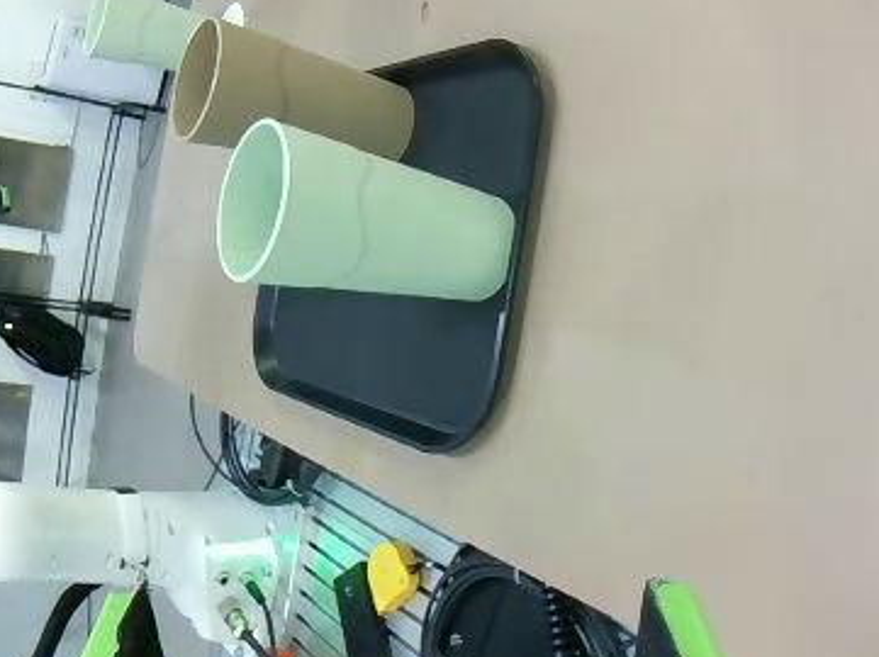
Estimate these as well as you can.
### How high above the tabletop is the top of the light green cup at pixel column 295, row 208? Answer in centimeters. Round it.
16

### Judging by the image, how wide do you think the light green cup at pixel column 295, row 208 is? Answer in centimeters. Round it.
7

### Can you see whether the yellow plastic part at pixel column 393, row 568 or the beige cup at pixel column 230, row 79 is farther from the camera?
yellow plastic part

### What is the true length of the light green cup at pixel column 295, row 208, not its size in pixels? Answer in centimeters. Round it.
17

